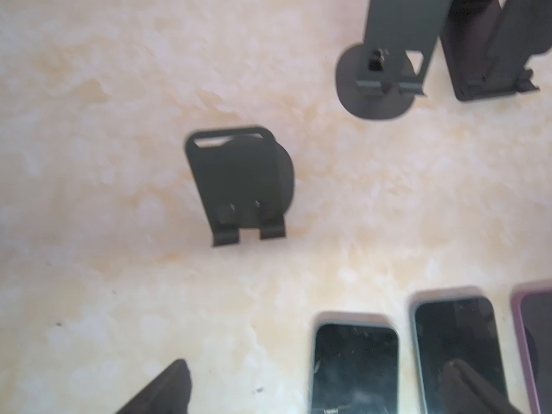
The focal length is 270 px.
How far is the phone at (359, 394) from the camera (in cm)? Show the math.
Physical size ≈ 7.0 cm
Edge pixels: (310, 392), (397, 397)
Size in pixels = √((397 − 310)² + (397 − 392)²) = 87 px
Depth = focal length × physical size / size in pixels = 270 × 7.0 / 87 = 21.7 cm
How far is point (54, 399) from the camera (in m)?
0.212
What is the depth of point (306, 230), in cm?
24.6
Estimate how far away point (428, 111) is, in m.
0.274
